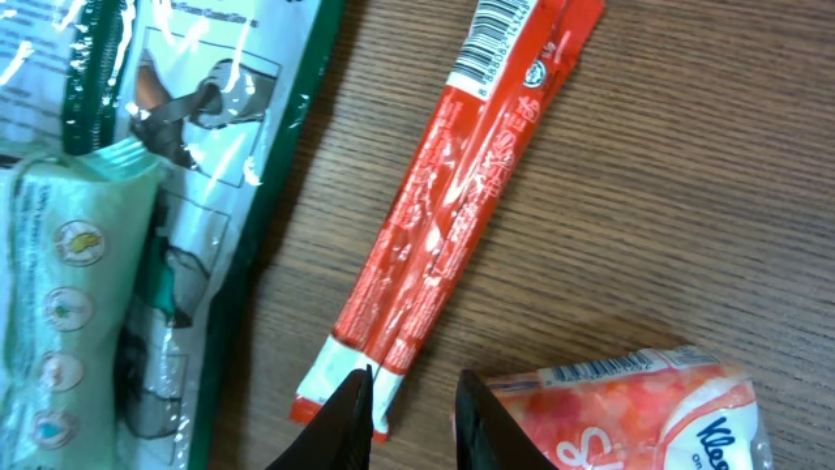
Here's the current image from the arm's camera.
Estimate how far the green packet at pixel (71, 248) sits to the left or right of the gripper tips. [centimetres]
left 9.5cm
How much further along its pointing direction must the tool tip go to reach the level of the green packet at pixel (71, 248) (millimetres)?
31mm
